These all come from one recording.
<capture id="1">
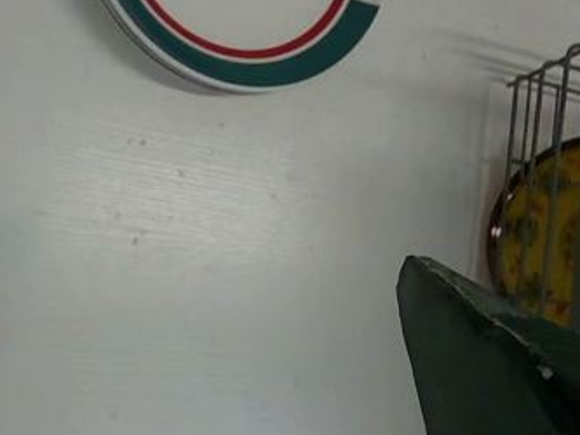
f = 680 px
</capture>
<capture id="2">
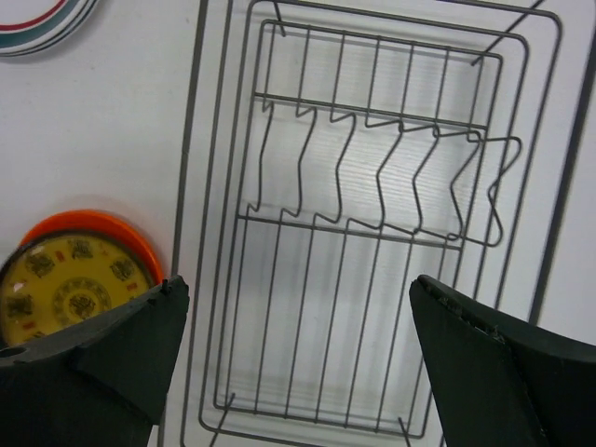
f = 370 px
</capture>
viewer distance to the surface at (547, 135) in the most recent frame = 33.3 cm
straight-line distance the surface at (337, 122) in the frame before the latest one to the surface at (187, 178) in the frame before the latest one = 11.1 cm
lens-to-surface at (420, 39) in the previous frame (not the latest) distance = 48.5 cm
